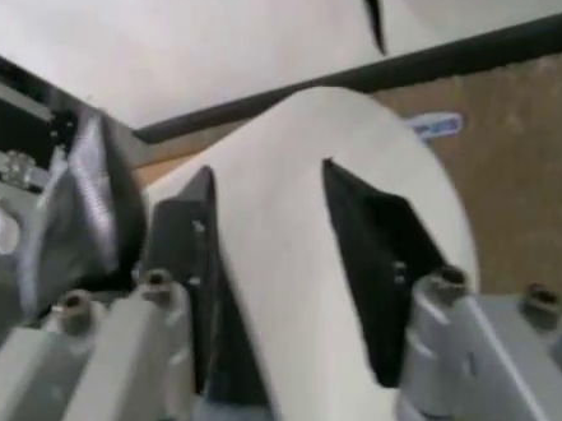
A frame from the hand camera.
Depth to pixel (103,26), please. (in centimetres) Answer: Roughly 57.1 cm
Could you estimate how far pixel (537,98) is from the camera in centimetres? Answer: Roughly 51.9 cm
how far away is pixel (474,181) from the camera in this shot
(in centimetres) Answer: Roughly 54.3 cm
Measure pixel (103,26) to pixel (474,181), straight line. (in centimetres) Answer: Roughly 52.8 cm
